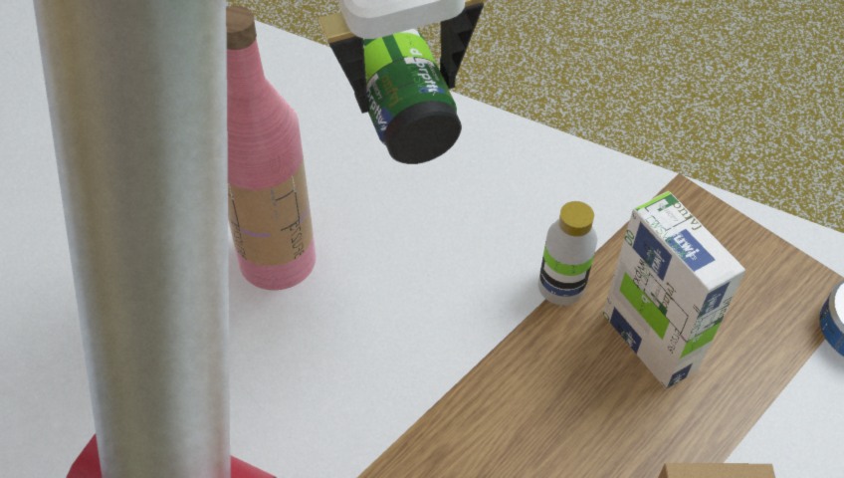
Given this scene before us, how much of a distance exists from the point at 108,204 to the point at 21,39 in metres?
0.814

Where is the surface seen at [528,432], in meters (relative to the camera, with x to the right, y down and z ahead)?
(0.093, 0.169, 0.848)

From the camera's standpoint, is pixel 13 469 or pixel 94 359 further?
pixel 13 469

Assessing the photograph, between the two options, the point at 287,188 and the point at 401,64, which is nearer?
the point at 401,64

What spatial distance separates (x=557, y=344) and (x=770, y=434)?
20.0 cm

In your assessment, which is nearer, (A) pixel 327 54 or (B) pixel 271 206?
(B) pixel 271 206

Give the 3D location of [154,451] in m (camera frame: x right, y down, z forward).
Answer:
(-0.151, 0.120, 0.551)

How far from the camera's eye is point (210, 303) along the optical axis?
0.503 m

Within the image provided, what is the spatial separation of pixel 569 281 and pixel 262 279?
0.949 ft

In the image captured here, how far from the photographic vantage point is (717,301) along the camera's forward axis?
77.7cm

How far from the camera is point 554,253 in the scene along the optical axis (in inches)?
34.44

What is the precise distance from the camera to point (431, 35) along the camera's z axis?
8.389 feet

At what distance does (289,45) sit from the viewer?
3.767 ft

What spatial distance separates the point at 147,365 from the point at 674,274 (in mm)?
444

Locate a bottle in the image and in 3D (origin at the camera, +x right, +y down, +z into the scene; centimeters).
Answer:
(568, 254), at (13.1, 1.4, 86.7)

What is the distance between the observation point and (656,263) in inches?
31.49

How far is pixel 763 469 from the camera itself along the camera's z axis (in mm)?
750

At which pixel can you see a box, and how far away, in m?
(670,288), 0.797 m

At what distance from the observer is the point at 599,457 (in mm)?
835
